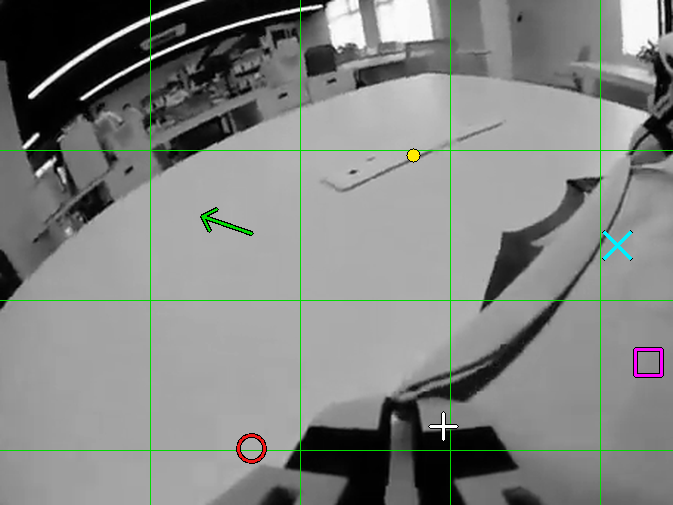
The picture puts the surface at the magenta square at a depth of eighty-six millimetres.
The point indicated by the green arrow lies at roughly three hundred seventy-nine millimetres from the camera.
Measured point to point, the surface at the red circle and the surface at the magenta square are two hundred five millimetres apart.
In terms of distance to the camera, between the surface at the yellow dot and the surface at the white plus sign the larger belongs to the surface at the yellow dot.
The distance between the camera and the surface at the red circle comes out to one hundred thirty-one millimetres.
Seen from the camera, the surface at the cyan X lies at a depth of one hundred fifty-one millimetres.
